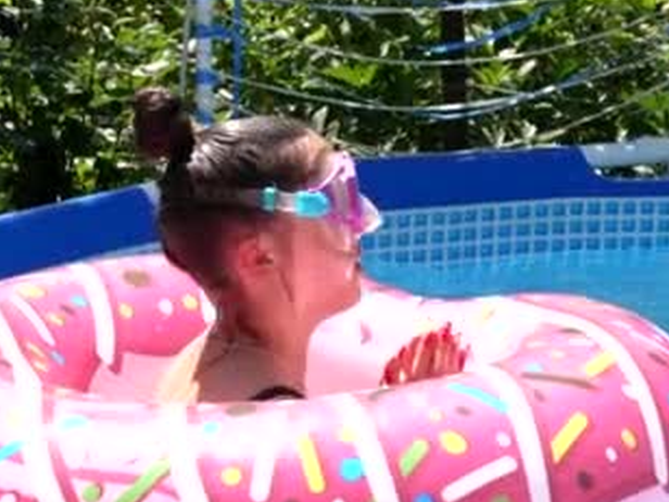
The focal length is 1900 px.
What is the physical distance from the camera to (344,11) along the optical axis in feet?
21.6

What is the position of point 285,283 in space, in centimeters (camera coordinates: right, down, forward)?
(-7, 5, 292)

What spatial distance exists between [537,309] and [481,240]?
2.65 m

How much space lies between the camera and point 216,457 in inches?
102

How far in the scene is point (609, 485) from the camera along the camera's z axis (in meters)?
2.76

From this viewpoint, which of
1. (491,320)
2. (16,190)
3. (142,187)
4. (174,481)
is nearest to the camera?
(174,481)

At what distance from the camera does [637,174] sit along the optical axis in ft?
21.8

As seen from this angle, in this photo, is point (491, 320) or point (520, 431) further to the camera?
point (491, 320)

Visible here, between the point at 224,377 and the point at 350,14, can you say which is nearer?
the point at 224,377

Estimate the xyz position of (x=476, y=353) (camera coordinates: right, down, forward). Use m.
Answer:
(0.24, 0.17, 3.19)

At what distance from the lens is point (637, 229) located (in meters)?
6.08

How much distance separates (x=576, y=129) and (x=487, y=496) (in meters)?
4.39

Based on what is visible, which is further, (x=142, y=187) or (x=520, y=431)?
(x=142, y=187)

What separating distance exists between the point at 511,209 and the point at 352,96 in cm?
97

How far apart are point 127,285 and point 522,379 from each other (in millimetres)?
951

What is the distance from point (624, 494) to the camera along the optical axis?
2781mm

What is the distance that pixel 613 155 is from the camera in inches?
238

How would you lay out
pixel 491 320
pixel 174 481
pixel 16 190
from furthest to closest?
pixel 16 190 > pixel 491 320 > pixel 174 481

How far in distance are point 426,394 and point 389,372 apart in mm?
481

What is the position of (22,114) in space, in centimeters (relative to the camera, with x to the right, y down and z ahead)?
(-104, -46, 644)

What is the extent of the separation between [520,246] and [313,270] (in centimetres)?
310

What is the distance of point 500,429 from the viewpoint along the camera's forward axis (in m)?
2.69

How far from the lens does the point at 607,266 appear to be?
5952 millimetres
